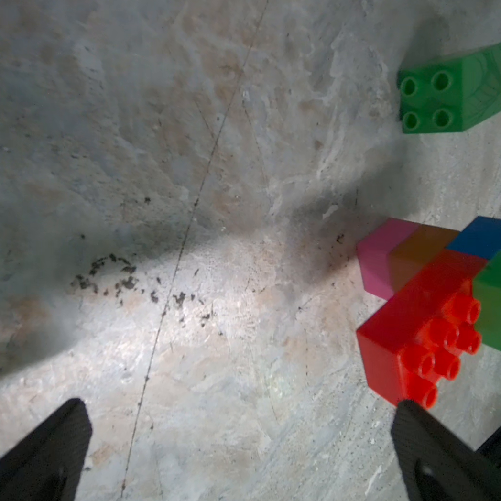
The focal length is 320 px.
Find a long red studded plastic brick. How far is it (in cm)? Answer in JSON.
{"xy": [416, 335], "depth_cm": 11.8}
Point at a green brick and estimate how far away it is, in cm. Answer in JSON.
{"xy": [451, 90], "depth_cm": 15.4}
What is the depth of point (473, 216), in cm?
24.3
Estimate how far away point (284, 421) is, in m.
0.179
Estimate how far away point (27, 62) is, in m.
0.094
